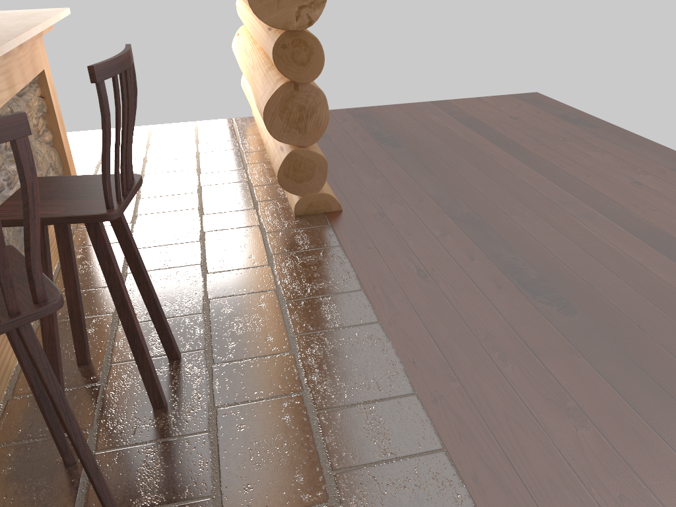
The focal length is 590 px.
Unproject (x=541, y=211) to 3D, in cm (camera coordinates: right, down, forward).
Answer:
(134, -28, 386)

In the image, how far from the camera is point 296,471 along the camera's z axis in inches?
79.7

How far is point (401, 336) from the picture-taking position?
8.84 feet

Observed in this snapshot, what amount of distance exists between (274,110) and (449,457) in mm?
2311

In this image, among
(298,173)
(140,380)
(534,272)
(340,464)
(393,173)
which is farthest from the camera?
(393,173)

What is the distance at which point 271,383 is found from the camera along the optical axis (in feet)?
7.97

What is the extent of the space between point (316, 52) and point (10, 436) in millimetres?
2473

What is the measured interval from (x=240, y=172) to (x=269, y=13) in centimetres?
165

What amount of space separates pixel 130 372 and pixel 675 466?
6.96 feet

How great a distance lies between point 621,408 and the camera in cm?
225

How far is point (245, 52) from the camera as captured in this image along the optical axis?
4.92 m

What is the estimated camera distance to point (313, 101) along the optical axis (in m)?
3.58

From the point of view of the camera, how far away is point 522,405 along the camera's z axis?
2.28m

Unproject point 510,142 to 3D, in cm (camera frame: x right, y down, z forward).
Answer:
(152, -98, 516)

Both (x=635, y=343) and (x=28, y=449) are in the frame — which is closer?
(x=28, y=449)

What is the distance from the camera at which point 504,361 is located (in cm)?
252

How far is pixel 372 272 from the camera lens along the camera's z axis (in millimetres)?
3218

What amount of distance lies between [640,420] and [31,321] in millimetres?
2078

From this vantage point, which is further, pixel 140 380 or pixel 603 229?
pixel 603 229

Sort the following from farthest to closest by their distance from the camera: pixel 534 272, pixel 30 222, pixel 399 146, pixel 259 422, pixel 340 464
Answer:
pixel 399 146
pixel 534 272
pixel 259 422
pixel 340 464
pixel 30 222

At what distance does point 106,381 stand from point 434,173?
291 cm

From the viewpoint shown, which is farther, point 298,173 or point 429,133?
point 429,133

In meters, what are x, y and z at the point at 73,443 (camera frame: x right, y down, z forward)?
(-0.75, 0.54, 1.66)
